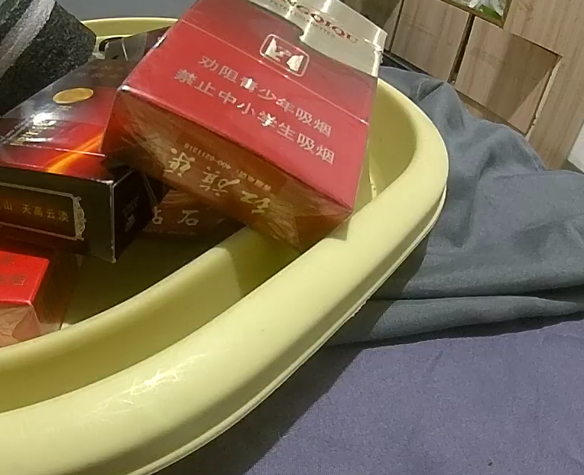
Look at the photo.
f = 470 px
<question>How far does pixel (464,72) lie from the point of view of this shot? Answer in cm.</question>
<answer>Looks like 167.5 cm.</answer>
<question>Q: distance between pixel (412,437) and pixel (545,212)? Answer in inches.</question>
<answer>Approximately 6.0 in.</answer>
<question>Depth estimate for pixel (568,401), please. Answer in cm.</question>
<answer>13.3 cm.</answer>
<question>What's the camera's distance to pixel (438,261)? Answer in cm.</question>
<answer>Its depth is about 17.1 cm.</answer>
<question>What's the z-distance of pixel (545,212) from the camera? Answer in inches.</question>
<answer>It's about 8.4 in away.</answer>
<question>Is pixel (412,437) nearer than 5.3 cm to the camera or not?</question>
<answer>No.</answer>
